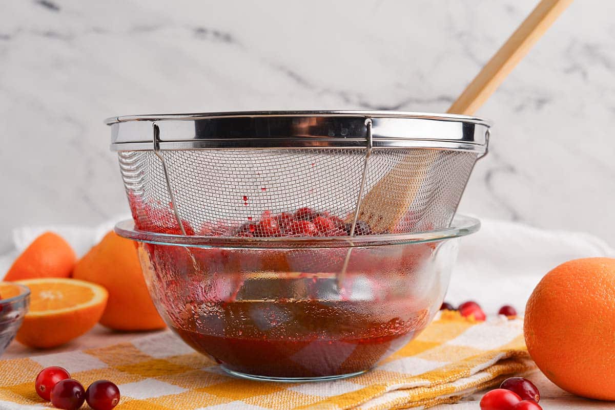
Input: What is the depth value of the fresh cranberry near 522,388? Answer in centimetres. Just the number.
Output: 54.7
Input: farther from camera: the stainless steel strainer rim near 299,132 or the whole orange near 119,284?
Output: whole orange
Input: What is the maximum extent of the stainless steel strainer rim near 299,132? Answer in centimetres. Just the number.
Output: 19.0
Input: Quick question, how long is the fine mesh strainer near 294,166? Answer in centimetres. Just the number.
Output: 19.1
Input: Tell me the actual length of the fresh cranberry near 522,388. Answer in centimetres. Just the number.
Output: 2.1
Input: Along whichever side is longest, how long is the halved orange near 59,310? Answer in centimetres. Just the number.
Output: 6.7
